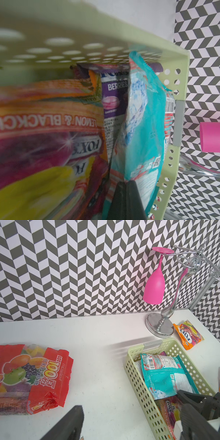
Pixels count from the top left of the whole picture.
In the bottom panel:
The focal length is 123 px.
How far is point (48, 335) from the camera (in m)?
0.423
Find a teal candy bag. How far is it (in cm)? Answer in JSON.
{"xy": [164, 378], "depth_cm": 36.7}
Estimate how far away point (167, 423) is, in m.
0.070
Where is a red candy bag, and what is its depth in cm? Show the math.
Pixel: (16, 378)
Endpoints: (9, 345), (9, 414)
Size in pixels = 414 - 345 = 69 px
Physical size ≈ 16.1 cm
Distance = focal length · physical size / size in pixels = 123 · 16.1 / 69 = 28.7 cm
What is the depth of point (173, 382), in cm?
36.6
